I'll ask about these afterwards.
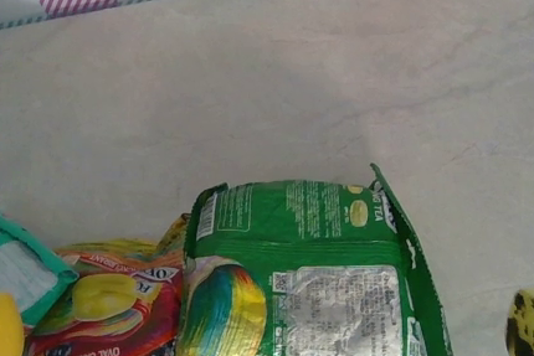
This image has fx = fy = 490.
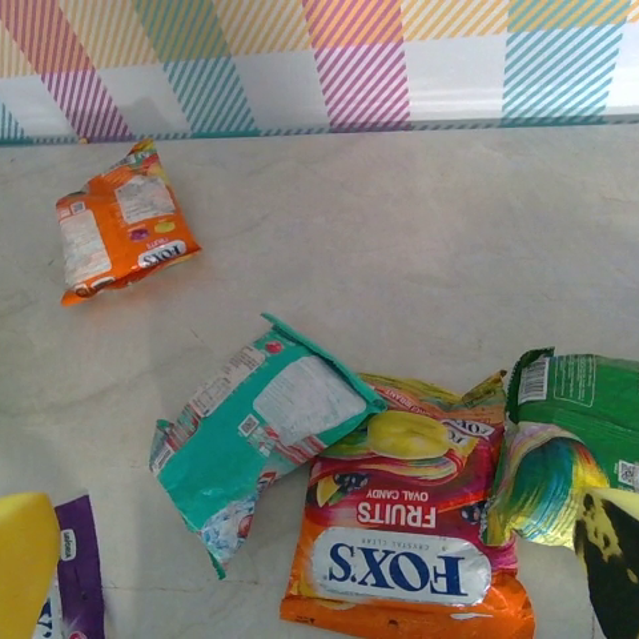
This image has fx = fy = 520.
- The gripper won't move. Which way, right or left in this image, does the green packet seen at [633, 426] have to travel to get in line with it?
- Left
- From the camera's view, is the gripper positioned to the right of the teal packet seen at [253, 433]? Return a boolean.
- True
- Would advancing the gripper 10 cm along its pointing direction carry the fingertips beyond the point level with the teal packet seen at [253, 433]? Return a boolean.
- False
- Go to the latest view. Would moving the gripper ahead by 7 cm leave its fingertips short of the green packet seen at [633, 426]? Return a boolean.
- True
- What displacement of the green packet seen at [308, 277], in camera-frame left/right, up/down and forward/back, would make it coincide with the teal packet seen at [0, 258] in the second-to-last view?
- Left 20.0 cm, up 0.3 cm and forward 3.0 cm
